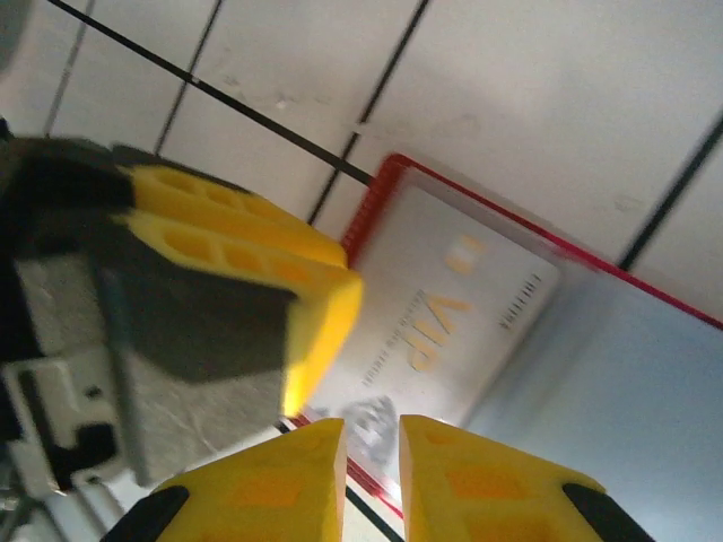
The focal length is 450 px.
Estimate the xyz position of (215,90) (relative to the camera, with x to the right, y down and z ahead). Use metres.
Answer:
(-0.066, -0.084, 0.201)

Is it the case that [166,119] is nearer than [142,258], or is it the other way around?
[142,258]

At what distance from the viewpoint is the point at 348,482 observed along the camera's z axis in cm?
16.0

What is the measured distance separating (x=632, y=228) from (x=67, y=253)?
0.13 metres

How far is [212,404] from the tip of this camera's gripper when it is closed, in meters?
0.03

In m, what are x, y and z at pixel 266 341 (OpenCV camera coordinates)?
(-0.019, 0.013, 0.091)

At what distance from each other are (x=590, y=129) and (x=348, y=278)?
0.272ft

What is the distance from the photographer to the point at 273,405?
102mm

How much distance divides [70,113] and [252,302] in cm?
24.6

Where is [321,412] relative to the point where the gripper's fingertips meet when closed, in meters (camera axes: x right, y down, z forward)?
(-0.016, 0.015, 0.067)

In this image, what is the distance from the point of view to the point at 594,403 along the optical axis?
117 millimetres

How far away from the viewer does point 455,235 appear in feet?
0.46

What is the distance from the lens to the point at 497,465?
0.07 meters

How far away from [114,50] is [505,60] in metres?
0.21

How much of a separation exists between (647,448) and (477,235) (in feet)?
0.23

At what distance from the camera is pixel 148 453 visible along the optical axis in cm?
9.5

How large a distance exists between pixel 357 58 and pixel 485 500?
15.5cm

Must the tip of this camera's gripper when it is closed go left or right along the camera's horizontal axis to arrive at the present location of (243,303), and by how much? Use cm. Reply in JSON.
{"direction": "left", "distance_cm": 2.4}

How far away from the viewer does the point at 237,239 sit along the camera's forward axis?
4.17 inches

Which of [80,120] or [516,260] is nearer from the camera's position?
[516,260]

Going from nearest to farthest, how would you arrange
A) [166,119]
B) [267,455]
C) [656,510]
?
[267,455]
[656,510]
[166,119]

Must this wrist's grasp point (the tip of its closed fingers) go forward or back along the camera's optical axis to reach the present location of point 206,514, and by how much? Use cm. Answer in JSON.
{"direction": "back", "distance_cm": 3.5}

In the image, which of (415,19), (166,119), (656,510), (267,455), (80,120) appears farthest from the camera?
(80,120)

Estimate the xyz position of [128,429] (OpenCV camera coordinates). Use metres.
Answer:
(-0.049, 0.033, 0.094)

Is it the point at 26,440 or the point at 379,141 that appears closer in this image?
the point at 26,440

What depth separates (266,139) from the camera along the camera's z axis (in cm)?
18.6

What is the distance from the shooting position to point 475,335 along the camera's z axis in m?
0.13
